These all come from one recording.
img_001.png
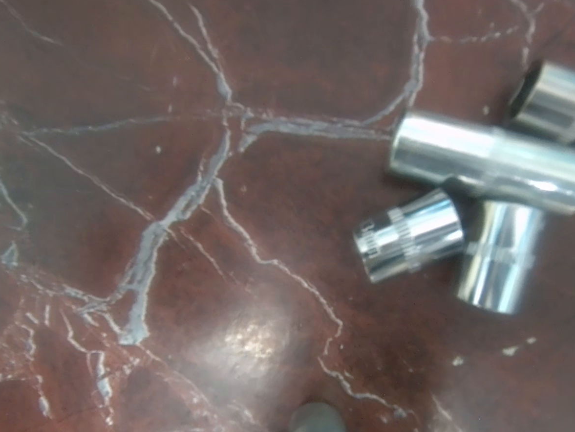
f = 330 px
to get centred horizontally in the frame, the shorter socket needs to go left.
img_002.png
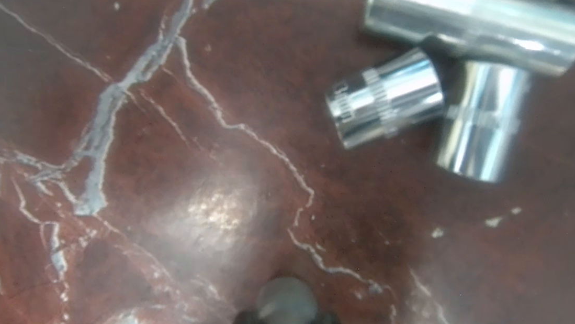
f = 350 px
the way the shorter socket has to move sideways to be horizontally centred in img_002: left.
